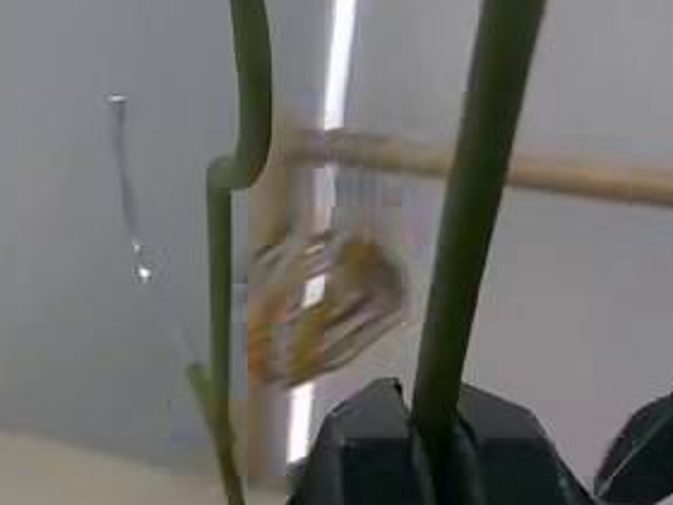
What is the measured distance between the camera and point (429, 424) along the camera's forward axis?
0.080 metres

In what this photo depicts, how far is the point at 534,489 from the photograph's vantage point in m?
0.070

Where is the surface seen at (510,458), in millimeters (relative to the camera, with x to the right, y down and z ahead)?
(14, 16, 73)

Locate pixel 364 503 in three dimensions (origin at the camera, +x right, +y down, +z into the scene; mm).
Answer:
(2, 19, 69)

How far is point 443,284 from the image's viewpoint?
0.252 ft

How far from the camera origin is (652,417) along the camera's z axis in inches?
11.27

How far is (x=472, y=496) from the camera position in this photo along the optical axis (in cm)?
6.9

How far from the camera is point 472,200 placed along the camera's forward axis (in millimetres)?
72

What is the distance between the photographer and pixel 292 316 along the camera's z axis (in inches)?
28.82

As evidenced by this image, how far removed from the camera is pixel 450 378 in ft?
0.258

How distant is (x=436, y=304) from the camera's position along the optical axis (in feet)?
0.256
